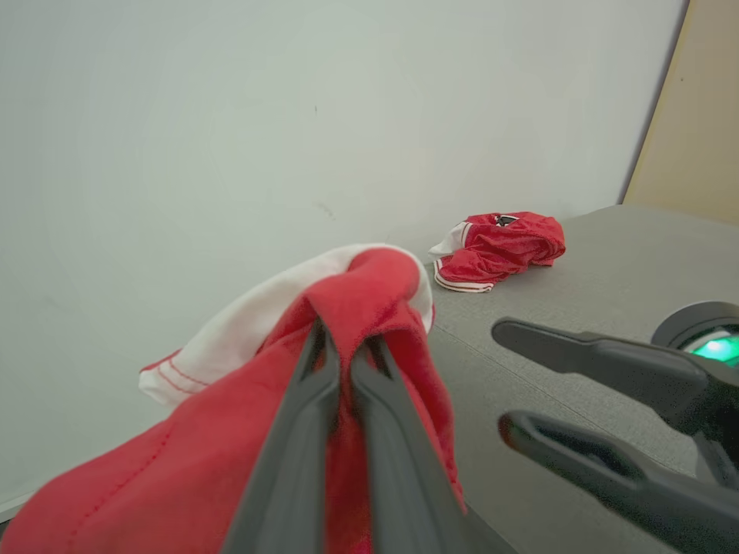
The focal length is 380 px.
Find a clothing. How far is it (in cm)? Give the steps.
Location: (498, 243)
Endpoints: (435, 271), (557, 221)
Size in pixels = √((557 − 435)² + (271 − 221)²) = 132 px
True size ≈ 18.9 cm
Distance = focal length × true size ÷ size in pixels = 380 × 18.9 ÷ 132 = 54.4 cm
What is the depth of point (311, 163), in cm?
62.8
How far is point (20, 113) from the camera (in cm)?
39.4
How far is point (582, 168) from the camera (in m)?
1.190
